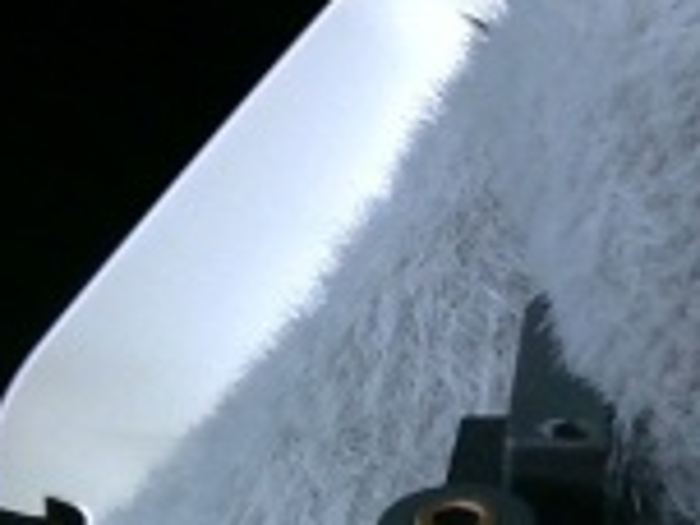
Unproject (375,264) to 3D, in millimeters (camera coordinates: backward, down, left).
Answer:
(-116, 0, -3)

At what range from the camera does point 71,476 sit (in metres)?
0.481

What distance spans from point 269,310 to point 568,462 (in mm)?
440

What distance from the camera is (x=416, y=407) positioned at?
10.4 centimetres

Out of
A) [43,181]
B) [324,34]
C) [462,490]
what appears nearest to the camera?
[462,490]

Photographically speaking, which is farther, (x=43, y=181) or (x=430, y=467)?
(x=43, y=181)

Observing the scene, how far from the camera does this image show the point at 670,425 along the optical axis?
0.079 m

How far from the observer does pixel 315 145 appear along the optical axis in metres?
0.493

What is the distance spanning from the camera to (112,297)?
1.638ft

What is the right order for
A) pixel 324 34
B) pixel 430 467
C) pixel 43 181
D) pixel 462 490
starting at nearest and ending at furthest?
pixel 462 490
pixel 430 467
pixel 324 34
pixel 43 181

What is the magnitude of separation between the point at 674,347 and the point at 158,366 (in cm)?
44.3

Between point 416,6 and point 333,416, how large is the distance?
37.2 cm

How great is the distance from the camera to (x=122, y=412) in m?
0.499

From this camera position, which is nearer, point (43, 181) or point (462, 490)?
point (462, 490)

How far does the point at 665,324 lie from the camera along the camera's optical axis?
8.0cm

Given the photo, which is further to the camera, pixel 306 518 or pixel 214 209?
pixel 214 209

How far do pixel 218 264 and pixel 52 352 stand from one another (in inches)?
3.24

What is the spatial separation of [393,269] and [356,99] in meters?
0.385

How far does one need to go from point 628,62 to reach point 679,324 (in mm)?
24

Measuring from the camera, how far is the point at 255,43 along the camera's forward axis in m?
1.124

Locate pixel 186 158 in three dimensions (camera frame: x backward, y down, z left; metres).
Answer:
(-1.145, -0.110, 0.166)

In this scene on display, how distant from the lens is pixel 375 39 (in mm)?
479

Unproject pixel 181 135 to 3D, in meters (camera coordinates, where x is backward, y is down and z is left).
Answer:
(-1.138, -0.134, 0.170)
